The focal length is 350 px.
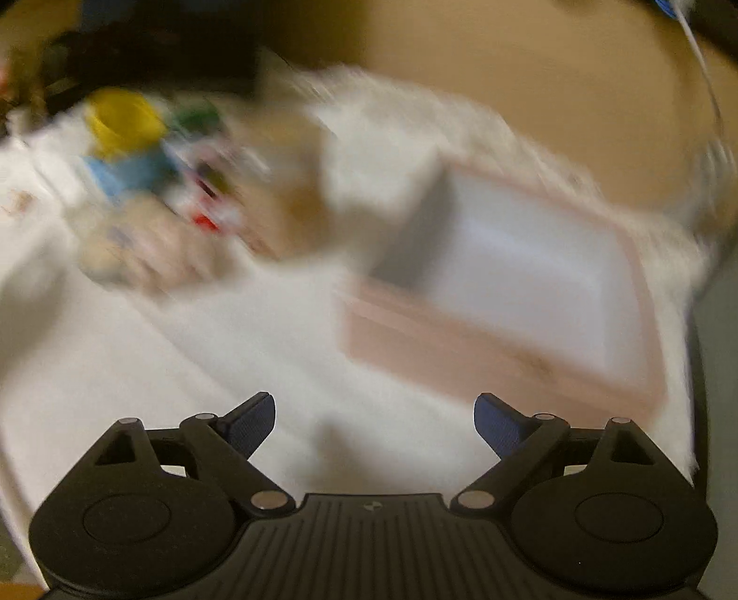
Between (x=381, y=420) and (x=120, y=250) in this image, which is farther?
(x=120, y=250)

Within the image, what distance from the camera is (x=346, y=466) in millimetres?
180

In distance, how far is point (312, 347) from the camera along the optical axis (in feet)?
0.761

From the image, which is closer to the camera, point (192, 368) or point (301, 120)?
point (192, 368)

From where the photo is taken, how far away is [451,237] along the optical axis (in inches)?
12.86

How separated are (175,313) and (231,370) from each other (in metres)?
0.073

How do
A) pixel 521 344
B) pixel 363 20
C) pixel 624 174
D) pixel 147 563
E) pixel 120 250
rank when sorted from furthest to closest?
pixel 363 20
pixel 624 174
pixel 120 250
pixel 521 344
pixel 147 563

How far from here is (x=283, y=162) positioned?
215 millimetres

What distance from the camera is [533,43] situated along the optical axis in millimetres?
279

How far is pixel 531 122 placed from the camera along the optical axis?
343 millimetres

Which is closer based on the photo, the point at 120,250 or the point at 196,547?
the point at 196,547

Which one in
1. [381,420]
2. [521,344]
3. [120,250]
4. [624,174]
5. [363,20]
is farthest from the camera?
[363,20]

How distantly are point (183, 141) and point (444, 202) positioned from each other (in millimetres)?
290

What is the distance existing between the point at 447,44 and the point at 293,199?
0.294 meters

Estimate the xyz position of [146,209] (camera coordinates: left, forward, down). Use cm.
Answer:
(20.1, 26.3, -8.3)

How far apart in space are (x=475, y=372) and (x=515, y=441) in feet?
0.293

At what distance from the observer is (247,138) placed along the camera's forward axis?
0.224m

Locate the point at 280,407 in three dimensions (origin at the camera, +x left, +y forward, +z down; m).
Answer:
(0.054, 0.200, 0.064)

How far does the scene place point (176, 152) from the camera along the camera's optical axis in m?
0.325

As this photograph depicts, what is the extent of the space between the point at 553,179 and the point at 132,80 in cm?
70.1

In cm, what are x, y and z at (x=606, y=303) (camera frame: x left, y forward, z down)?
(-22.2, 27.6, 0.2)

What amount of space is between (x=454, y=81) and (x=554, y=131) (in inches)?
5.30

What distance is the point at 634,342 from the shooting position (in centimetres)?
20.2
